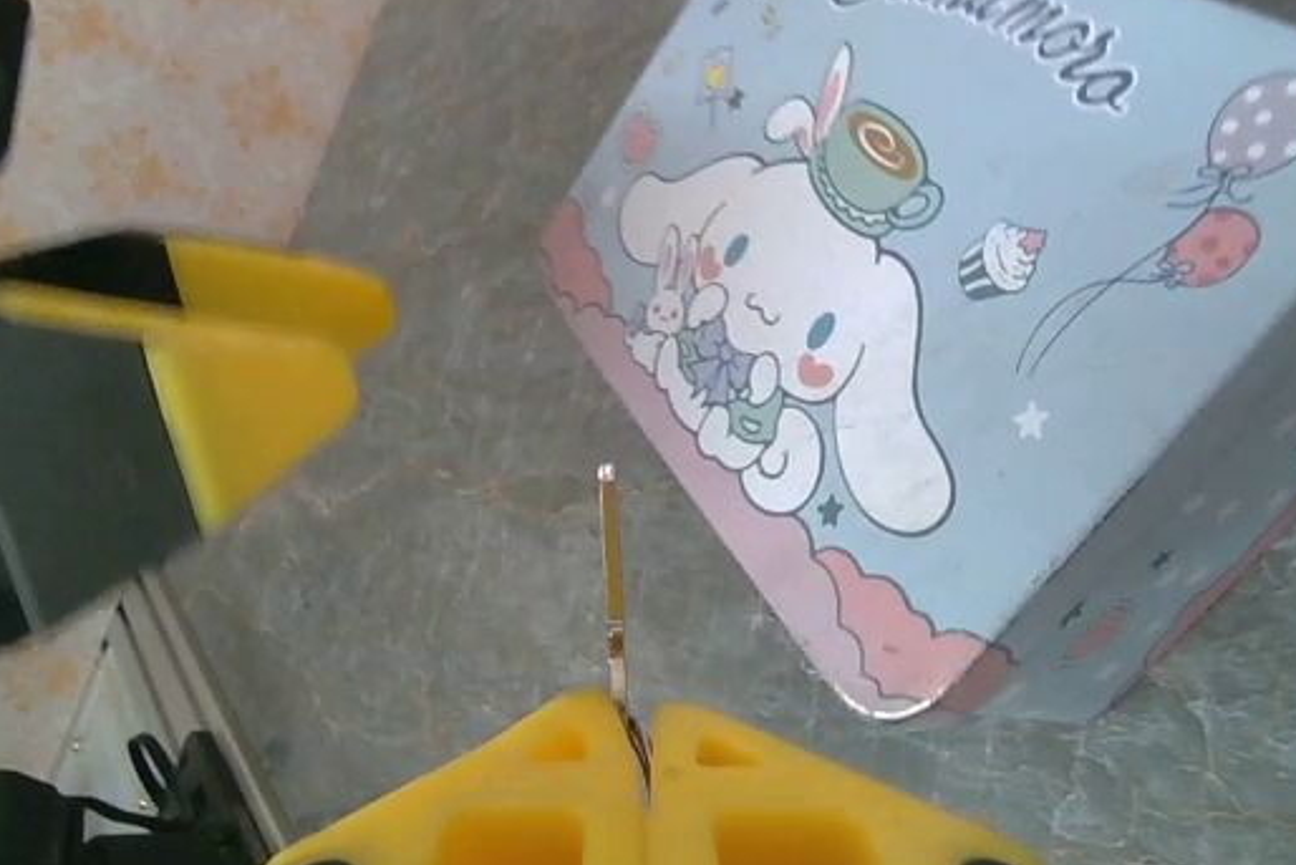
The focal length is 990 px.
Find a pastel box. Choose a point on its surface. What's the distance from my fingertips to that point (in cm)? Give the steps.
Where the fingertips would meet: at (657, 751), depth ≈ 9.3 cm
Pastel box: at (999, 263), depth ≈ 17.3 cm
Ahead = object depth − fingertip depth = 17.3 − 9.3 = 8.0 cm
Right of the fingertips ≈ 6.0 cm
Down from the fingertips ≈ -5.6 cm
Distance = √(ahead² + right² + down²) = √(8.0² + 6.0² + (-5.6)²) = 11.5 cm
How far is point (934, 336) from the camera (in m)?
0.179
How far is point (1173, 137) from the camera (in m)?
0.155
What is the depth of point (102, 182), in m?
0.628
